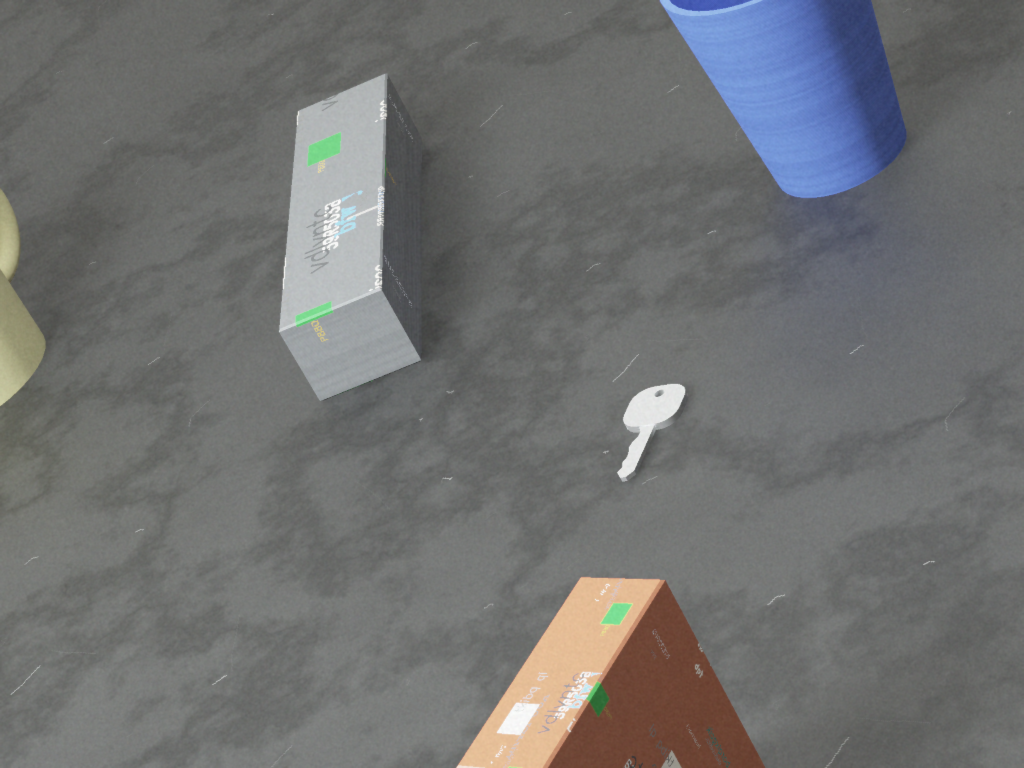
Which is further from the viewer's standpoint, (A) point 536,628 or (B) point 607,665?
(A) point 536,628

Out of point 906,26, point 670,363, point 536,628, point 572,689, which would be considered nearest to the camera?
point 572,689

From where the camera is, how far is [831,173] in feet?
3.40

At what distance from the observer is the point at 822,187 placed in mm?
1041

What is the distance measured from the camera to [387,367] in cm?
107.7

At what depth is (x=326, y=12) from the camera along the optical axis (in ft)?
4.60

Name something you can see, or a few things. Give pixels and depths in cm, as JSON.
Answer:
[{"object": "key", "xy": [650, 419], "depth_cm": 96.9}]

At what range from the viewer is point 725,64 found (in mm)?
1012

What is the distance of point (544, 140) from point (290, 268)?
14.0cm

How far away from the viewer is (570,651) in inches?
29.12

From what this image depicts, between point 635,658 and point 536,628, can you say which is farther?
point 536,628

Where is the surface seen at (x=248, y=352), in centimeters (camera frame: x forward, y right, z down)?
(114.5, -10.9, -1.3)

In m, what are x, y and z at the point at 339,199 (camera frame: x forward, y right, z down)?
(1.136, -0.071, -0.076)

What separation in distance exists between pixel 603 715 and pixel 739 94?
0.36 meters

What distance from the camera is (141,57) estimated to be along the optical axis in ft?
4.80

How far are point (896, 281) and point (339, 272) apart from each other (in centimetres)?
23.0

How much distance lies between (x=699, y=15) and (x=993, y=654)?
299 millimetres

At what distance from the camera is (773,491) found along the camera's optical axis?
0.91 meters
